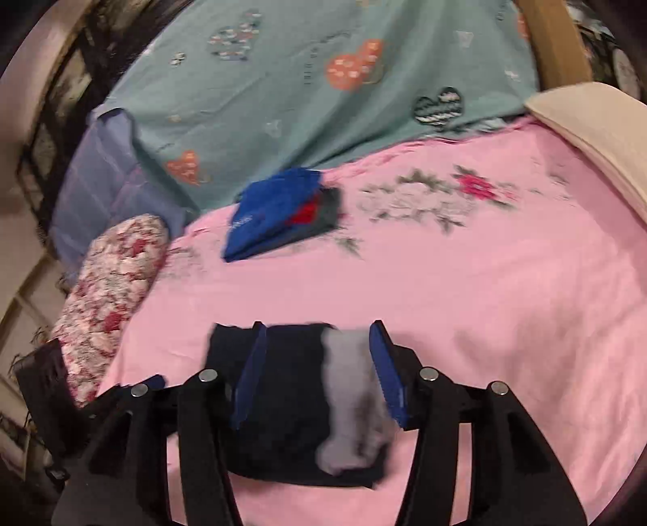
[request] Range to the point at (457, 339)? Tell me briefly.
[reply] Close to 8.3 inches.
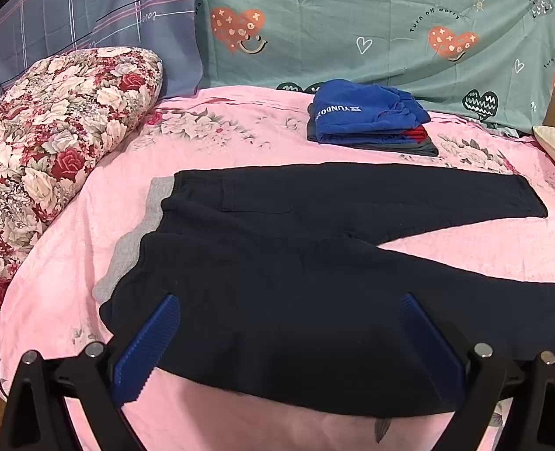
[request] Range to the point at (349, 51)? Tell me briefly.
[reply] Close to 22.8 inches.
